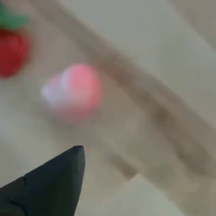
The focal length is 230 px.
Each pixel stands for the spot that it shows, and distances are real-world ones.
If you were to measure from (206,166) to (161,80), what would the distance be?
2.58 inches

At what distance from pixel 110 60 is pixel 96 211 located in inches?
4.37

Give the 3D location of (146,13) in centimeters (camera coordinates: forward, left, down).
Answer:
(13.6, -2.3, -5.4)

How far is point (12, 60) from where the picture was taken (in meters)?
0.136

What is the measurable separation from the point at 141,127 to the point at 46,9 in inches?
3.64

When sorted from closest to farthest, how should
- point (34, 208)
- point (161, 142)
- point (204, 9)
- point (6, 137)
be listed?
point (34, 208), point (204, 9), point (161, 142), point (6, 137)

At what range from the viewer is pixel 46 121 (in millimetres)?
165

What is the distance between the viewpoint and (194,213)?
15.9 cm

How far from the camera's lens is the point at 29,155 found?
174mm

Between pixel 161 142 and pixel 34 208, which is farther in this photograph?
pixel 161 142

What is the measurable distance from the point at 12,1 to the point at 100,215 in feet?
0.512

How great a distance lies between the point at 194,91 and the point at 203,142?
0.034 m

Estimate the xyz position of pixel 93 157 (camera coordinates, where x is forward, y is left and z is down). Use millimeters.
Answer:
(165, 10, 34)

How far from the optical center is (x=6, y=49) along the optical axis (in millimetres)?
131

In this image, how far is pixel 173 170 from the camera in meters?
0.155

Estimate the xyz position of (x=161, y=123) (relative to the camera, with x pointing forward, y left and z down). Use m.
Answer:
(0.149, -0.035, 0.010)

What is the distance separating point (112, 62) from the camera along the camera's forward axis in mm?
147

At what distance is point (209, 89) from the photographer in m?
0.138

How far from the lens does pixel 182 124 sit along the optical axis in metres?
0.146

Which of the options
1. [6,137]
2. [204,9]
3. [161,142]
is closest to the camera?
[204,9]

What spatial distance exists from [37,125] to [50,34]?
0.061 metres

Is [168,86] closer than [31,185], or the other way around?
[31,185]

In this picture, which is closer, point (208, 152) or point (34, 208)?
point (34, 208)
